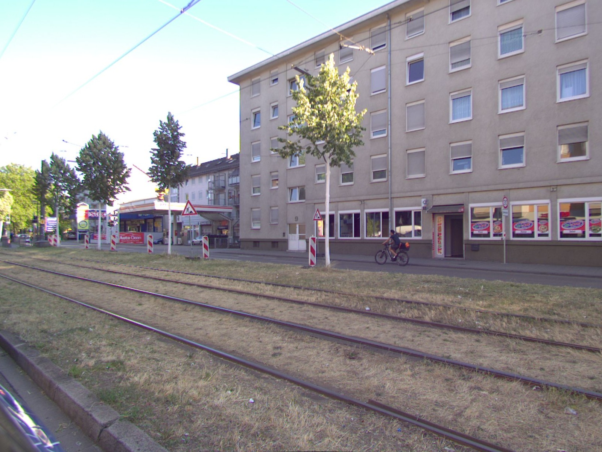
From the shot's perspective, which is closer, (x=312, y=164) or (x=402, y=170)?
(x=402, y=170)

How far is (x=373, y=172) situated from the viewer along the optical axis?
23674 mm

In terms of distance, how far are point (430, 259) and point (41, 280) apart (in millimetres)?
17612

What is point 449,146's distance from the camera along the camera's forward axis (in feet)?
66.0

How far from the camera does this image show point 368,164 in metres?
23.7

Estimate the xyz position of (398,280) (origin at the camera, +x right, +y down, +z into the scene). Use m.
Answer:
(2.72, 1.46, 10.30)

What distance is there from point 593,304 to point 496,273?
8.12 m

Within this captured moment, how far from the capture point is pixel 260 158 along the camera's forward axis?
30.8m

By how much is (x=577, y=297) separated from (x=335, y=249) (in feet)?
61.1

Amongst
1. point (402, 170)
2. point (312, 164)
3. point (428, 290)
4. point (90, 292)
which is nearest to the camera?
point (428, 290)

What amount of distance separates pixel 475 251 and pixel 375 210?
6508 millimetres

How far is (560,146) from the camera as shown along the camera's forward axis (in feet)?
54.7

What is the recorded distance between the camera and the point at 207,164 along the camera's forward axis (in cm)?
7364

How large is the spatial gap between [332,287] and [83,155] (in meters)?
23.6

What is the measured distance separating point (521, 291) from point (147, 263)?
1647cm

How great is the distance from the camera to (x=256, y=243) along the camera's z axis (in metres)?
31.4

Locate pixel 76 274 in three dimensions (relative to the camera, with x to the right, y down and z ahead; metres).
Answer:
(-8.29, 1.73, 14.35)

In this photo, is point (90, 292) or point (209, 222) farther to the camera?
point (209, 222)

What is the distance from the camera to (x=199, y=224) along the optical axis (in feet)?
217

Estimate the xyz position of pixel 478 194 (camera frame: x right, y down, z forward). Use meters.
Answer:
(9.22, -1.61, 19.04)

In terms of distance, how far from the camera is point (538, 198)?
17188 mm

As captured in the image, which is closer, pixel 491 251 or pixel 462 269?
pixel 462 269

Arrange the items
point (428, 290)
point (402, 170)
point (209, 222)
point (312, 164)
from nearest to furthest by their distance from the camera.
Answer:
point (428, 290)
point (402, 170)
point (312, 164)
point (209, 222)
